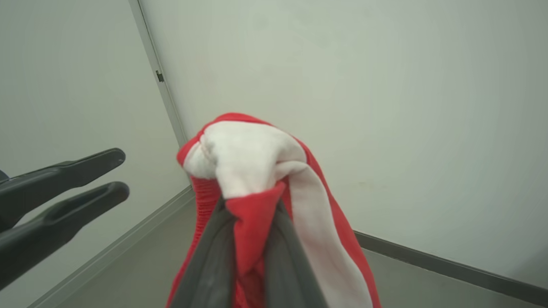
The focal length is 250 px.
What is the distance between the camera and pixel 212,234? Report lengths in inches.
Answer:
roughly 2.9in
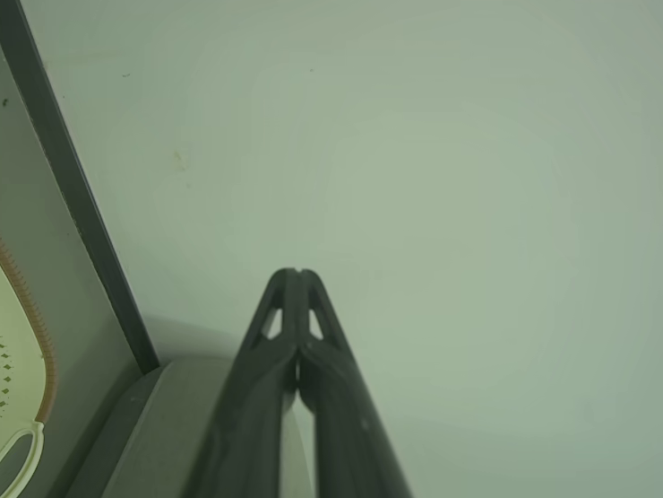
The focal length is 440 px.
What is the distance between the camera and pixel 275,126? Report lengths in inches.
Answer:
roughly 24.0in
